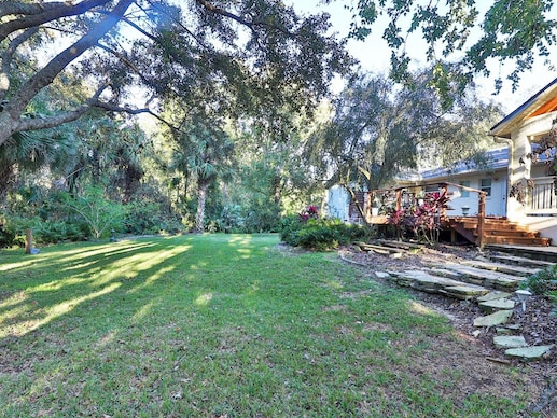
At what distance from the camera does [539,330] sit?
11.3 ft

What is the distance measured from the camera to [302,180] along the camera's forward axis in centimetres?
1652

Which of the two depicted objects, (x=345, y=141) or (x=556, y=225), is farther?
(x=345, y=141)

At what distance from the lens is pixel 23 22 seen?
468 centimetres

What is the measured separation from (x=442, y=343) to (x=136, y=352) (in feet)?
10.9

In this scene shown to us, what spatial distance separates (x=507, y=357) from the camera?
10.1 feet

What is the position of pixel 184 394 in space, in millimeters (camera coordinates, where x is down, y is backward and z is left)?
(1516, -2463, 767)

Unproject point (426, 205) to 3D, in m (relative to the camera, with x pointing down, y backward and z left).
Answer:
(-0.11, -8.72, -4.20)

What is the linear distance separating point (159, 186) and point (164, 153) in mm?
2470

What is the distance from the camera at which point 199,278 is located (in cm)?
623

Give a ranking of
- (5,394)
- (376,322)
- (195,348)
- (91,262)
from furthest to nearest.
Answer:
(91,262) → (376,322) → (195,348) → (5,394)

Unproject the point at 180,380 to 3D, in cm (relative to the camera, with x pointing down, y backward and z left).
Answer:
(151, -266, 87)

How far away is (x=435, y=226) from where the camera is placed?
873 centimetres

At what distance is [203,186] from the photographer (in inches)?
758

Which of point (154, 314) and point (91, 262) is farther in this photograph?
point (91, 262)

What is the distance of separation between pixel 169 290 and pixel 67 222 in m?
11.3

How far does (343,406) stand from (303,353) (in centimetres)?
84

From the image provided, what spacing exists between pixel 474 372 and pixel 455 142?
1169 cm

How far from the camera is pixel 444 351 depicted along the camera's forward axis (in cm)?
320

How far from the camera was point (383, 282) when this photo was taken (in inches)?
232

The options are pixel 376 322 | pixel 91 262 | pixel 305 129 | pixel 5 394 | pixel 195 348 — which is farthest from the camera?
pixel 305 129

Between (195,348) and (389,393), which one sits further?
(195,348)

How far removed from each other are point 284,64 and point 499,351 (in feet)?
21.0
